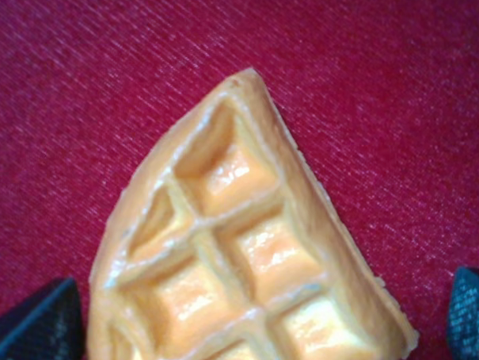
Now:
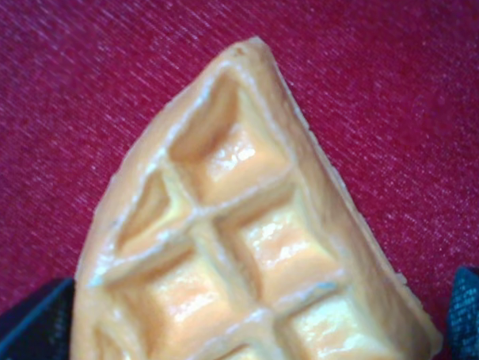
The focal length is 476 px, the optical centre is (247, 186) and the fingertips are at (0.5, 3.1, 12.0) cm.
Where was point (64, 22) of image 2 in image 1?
[78, 52]
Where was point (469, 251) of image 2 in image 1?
[444, 258]
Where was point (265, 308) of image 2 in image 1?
[258, 307]
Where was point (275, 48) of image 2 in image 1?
[267, 75]
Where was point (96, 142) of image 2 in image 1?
[107, 159]
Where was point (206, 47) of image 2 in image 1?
[205, 75]
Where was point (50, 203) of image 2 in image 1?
[64, 214]
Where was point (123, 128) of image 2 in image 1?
[130, 147]
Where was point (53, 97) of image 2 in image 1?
[67, 119]
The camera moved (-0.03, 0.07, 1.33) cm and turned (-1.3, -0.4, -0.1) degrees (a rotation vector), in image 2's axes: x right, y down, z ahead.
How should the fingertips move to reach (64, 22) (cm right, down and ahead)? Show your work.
Same point in image 1: (78, 52)
Lens distortion: small
Without the rotation = (78, 52) rotated by (1.3, 0.4, 0.1) degrees = (81, 40)
Shift in y = 40 - 22 = 18 px
Pixels from centre = 40 - 186 = -146 px
Depth = (focal length · move down - pixels from centre · move ahead) / shift = (476 · 0.07 - (-146) · 1.33) / 18 = (33.32 - (-194.18)) / 18 = 227.5 / 18 = 12.6 cm
Right of the camera = (x - centre x) · depth / focal length = (64 - 247) · 12.6 / 476 = -4.8 cm
Down from the camera = (y - centre y) · depth / focal length = (22 - 186) · 12.6 / 476 = -4.3 cm
Offset = (right, down, depth) - fingertips = (-4.8, -4.3, 12.6) - (0.5, 3.1, 12.0) = (-5.3, -7.4, 0.6) cm
Between the fingers? no
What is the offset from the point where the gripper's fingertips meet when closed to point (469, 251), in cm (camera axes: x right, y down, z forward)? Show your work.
Same point in image 1: (444, 258)
Lens distortion: small
Without the rotation = (444, 258) rotated by (1.3, 0.4, 0.1) degrees = (447, 248)
Shift in x = 447 - 469 = -22 px
Pixels from centre = 447 - 247 = 200 px
Depth = (focal length · move right - pixels from centre · move ahead) / shift = (476 · (-0.03) - 200 · 1.33) / (-22) = (-14.28 - 266) / (-22) = -280.28 / (-22) = 12.7 cm
Right of the camera = (x - centre x) · depth / focal length = (469 - 247) · 12.7 / 476 = 5.9 cm
Down from the camera = (y - centre y) · depth / focal length = (251 - 186) · 12.7 / 476 = 1.7 cm
Offset = (right, down, depth) - fingertips = (5.9, 1.7, 12.7) - (0.5, 3.1, 12.0) = (5.4, -1.4, 0.7) cm
Between the fingers? no
